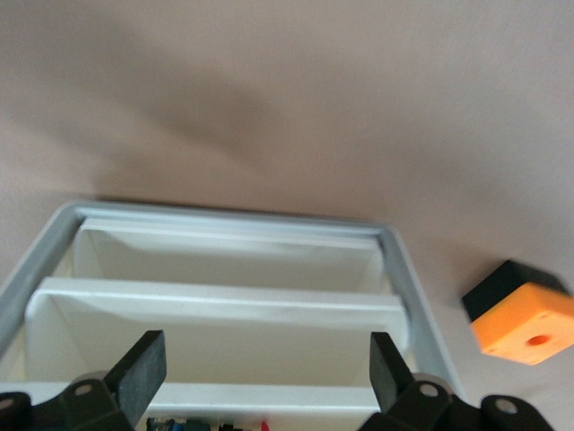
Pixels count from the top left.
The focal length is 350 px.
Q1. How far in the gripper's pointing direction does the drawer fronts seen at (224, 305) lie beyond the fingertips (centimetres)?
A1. about 7.5 centimetres

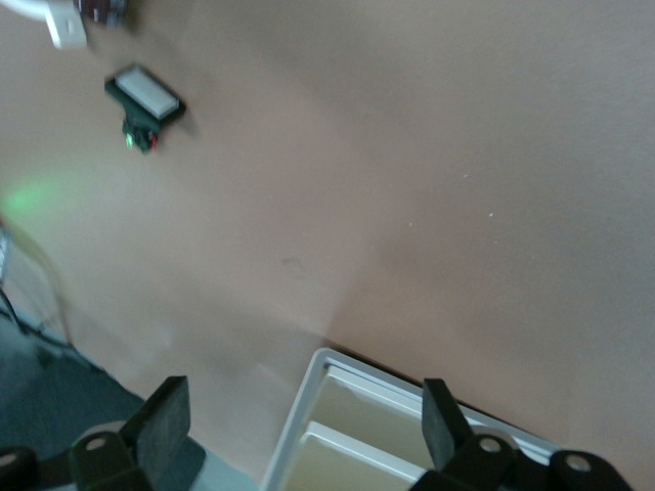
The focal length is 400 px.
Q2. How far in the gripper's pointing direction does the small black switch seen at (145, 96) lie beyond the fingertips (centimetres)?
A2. about 14.5 centimetres

